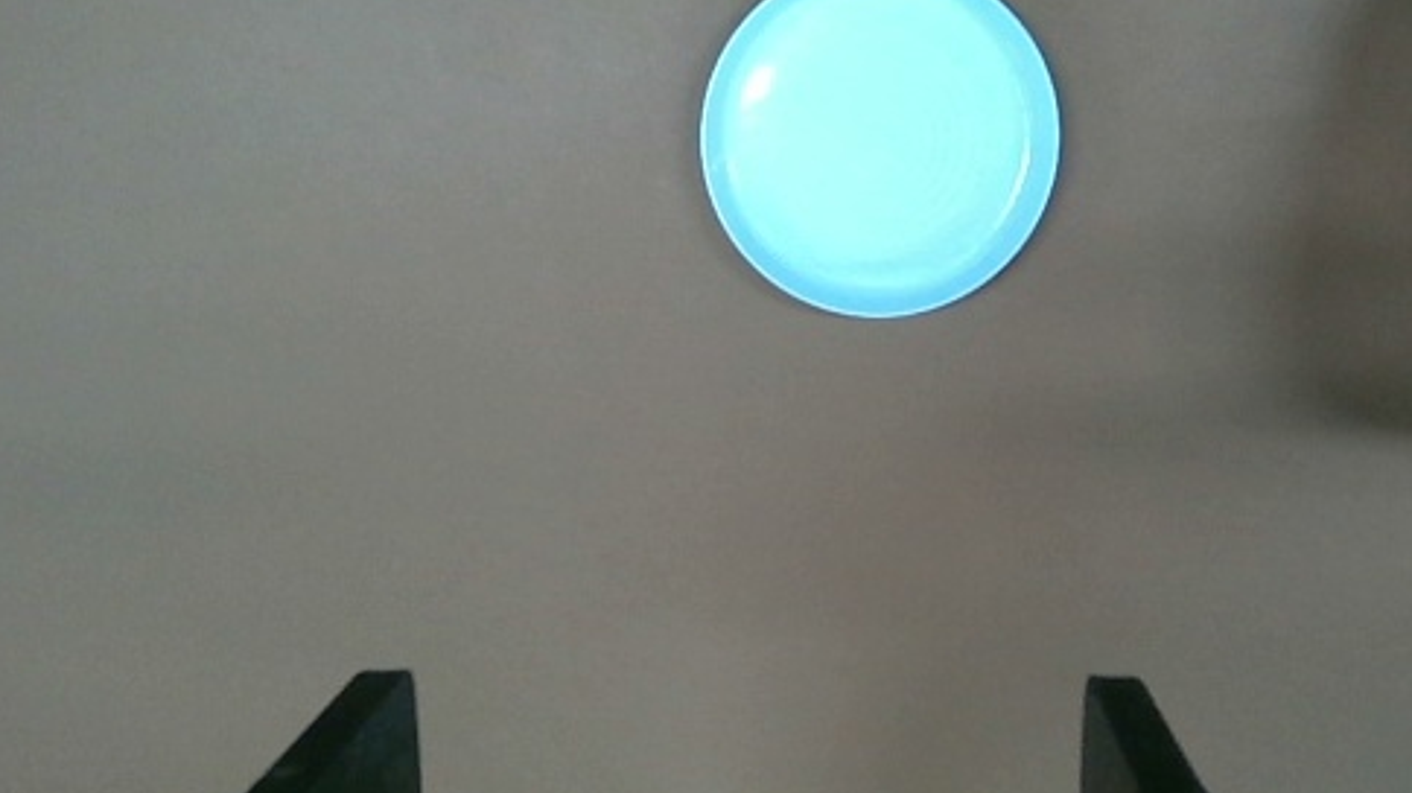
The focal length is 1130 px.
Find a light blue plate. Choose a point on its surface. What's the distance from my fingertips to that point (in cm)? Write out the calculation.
Where the fingertips would meet: at (749, 740), depth: about 16.4 cm
Light blue plate: at (879, 118), depth: about 59.5 cm
Forward = object depth - fingertip depth = 59.5 - 16.4 = 43.1 cm
Right of the fingertips: about 4.1 cm
Down from the fingertips: about -16.5 cm
Distance = sqrt(forward^2 + right^2 + down^2) = sqrt(43.1^2 + 4.1^2 + (-16.5)^2) = 46.3 cm
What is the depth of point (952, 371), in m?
0.626
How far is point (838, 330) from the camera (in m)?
0.624
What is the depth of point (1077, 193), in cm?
60.8
